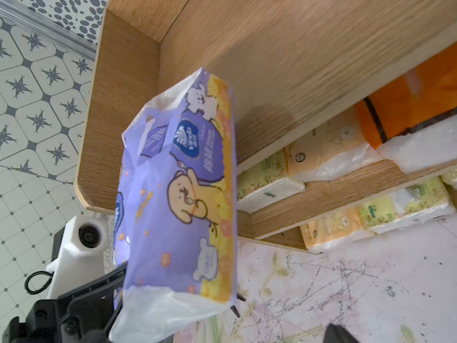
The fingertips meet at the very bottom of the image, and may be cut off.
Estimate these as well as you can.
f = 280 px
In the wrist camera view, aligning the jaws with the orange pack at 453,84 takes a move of 15.2 centimeters to the right and 6.3 centimeters up.
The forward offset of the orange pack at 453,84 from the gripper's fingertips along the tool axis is 12.2 centimeters.
